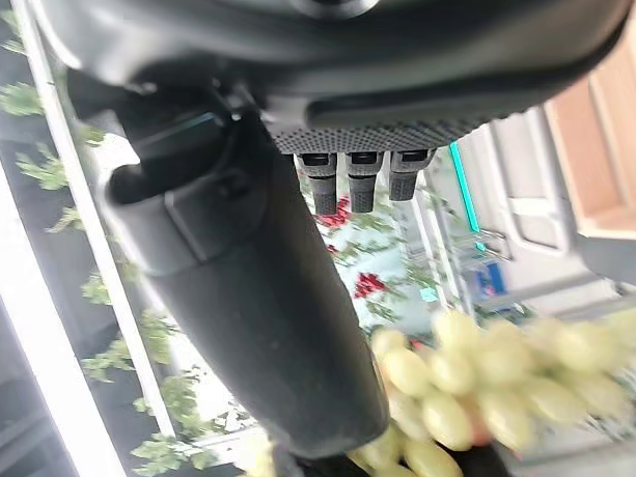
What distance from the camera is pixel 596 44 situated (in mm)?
46

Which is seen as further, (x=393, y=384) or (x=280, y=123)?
(x=393, y=384)

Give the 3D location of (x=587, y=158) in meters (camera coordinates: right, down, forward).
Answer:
(0.395, -0.118, 0.454)

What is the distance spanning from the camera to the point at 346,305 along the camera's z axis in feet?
0.262

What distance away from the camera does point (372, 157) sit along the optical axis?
0.137 m

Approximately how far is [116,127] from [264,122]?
0.024 m

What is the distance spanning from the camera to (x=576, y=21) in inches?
1.67

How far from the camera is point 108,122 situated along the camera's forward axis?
0.048m

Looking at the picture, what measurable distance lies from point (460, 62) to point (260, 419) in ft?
0.281

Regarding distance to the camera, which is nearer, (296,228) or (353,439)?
(296,228)

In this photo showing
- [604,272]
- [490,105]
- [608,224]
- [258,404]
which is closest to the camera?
[490,105]

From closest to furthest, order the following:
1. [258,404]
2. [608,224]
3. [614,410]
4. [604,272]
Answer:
[258,404] → [614,410] → [608,224] → [604,272]

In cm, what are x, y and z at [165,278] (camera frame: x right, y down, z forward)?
(-2.9, 0.7, 5.8)

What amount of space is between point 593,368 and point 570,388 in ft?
0.044

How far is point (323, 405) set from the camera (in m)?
0.078

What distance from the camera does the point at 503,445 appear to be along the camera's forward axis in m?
0.146

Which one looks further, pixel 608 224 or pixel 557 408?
pixel 608 224

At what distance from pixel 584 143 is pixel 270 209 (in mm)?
577

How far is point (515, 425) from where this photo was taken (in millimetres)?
136

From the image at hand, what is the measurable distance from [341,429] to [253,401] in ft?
0.096

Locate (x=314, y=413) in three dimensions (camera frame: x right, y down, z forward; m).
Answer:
(-0.001, 0.044, 0.078)

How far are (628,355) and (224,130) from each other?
18.8 centimetres

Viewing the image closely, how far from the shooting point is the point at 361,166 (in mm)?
143
